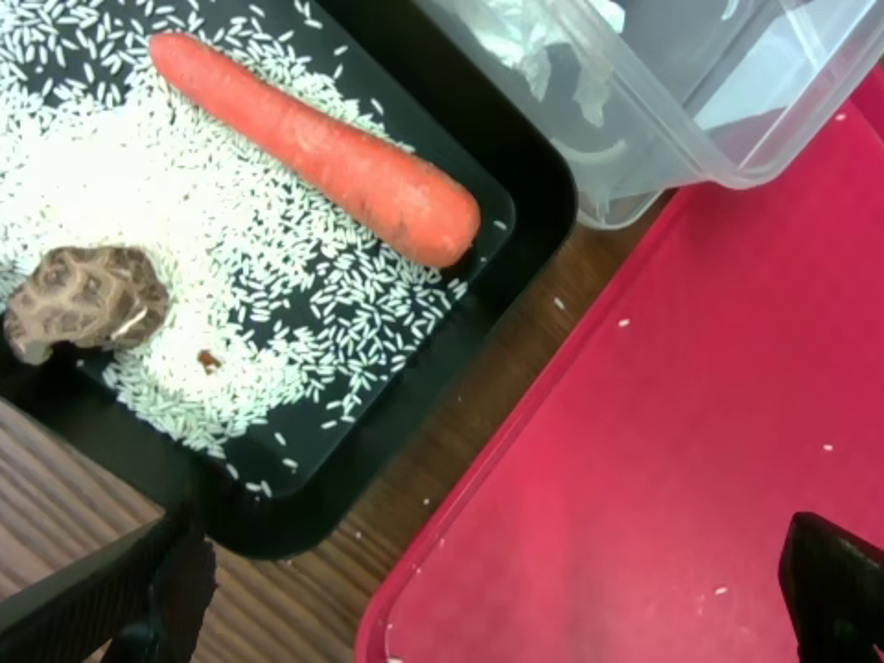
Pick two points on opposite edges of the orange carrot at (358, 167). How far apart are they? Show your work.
True span ≈ 12.9 cm
Endpoints: (170, 33), (468, 246)
Apparent span = sqrt((468 - 170)^2 + (246 - 33)^2) = 366 px
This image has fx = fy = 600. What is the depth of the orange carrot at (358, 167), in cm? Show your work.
Depth = focal length * true span / apparent span = 600 * 12.9 / 366 = 21.1 cm
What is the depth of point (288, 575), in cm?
24.5
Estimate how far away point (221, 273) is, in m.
0.23
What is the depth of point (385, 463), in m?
0.21
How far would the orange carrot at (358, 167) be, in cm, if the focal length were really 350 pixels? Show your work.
Depth = focal length * true span / apparent span = 350 * 12.9 / 366 = 12.3 cm
